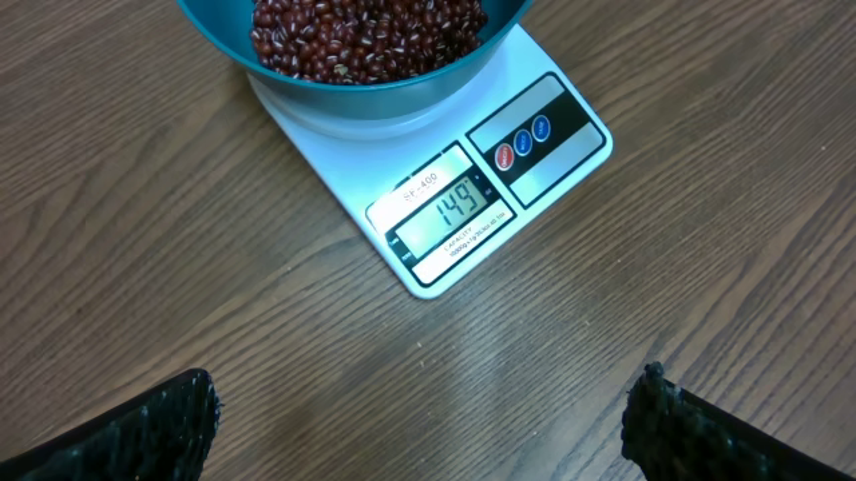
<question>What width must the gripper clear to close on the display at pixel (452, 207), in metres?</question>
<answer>0.020 metres.</answer>
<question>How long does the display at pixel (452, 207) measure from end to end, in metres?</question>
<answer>0.051 metres.</answer>
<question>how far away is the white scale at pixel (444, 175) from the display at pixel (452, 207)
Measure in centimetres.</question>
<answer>1.9 centimetres.</answer>
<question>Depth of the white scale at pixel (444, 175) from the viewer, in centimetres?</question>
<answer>24.7 centimetres.</answer>
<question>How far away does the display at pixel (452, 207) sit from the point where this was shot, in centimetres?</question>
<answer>24.5 centimetres.</answer>
